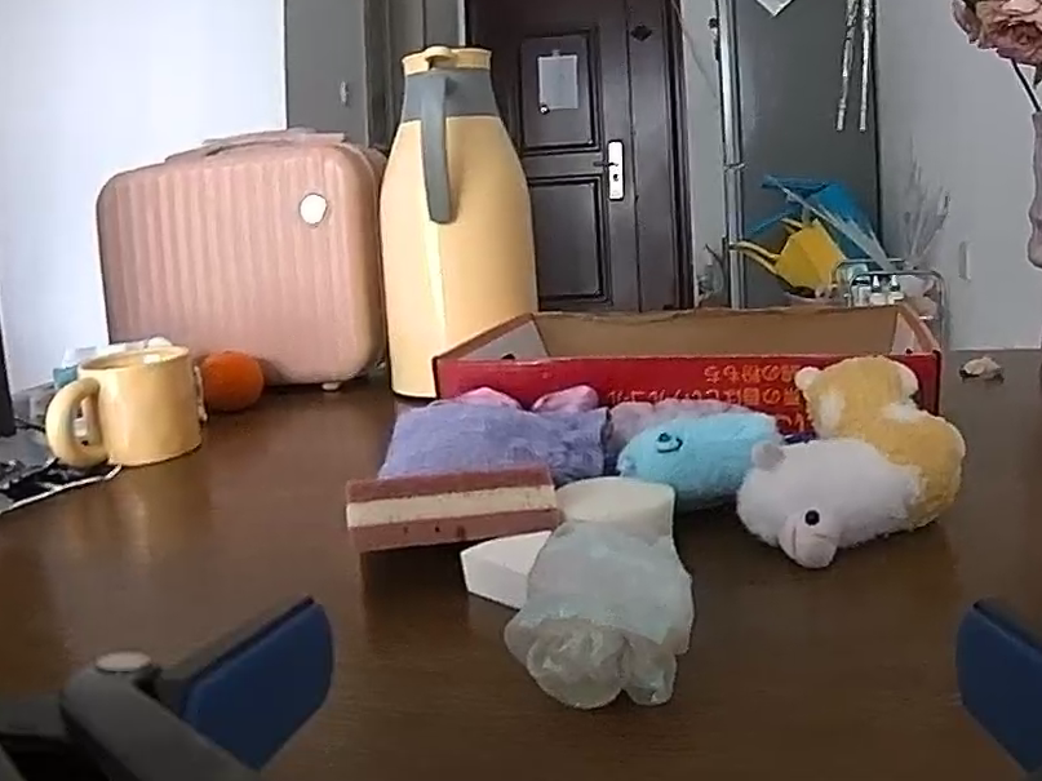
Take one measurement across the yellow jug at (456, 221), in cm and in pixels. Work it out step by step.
Real size ≈ 13.5 cm
Edges: (380, 226), (532, 217)
Apparent size = √((532 - 380)² + (226 - 217)²) = 152 px
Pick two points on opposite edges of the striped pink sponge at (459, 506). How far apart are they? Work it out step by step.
Real size ≈ 9.8 cm
Edges: (346, 518), (556, 497)
Apparent size = √((556 - 346)² + (518 - 497)²) = 211 px
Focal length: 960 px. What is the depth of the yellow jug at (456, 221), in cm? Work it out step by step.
Depth = focal length × real size / apparent size = 960 × 13.5 / 152 = 85.3 cm
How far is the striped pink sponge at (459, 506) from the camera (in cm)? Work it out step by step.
Depth = focal length × real size / apparent size = 960 × 9.8 / 211 = 44.6 cm
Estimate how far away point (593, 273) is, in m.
5.131
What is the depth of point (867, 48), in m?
3.187
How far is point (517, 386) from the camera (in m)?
0.612
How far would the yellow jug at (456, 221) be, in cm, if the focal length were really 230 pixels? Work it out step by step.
Depth = focal length × real size / apparent size = 230 × 13.5 / 152 = 20.4 cm
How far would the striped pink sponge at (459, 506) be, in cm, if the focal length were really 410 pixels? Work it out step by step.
Depth = focal length × real size / apparent size = 410 × 9.8 / 211 = 19.0 cm
